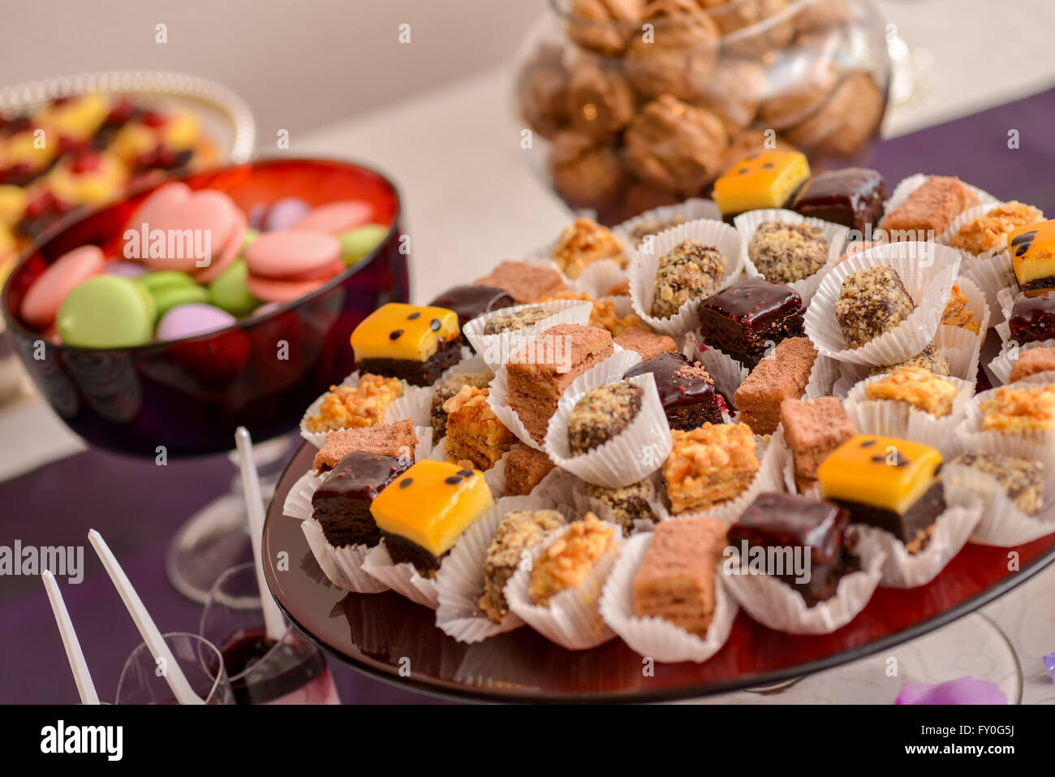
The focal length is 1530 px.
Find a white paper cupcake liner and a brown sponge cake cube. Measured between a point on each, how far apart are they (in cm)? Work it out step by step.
White paper cupcake liner: pixel (791, 602), depth ≈ 46.9 cm
Brown sponge cake cube: pixel (681, 573), depth ≈ 48.1 cm
Offset in the image plane ≈ 3.3 cm
Depth offset = 48.1 - 46.9 = 1.2 cm
Straight-line distance = √(offset in the image plane² + depth offset²) = √(3.3² + 1.2²) = 3.5 cm
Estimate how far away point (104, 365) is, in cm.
66.8
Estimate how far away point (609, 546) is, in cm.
50.4
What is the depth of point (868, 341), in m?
0.558
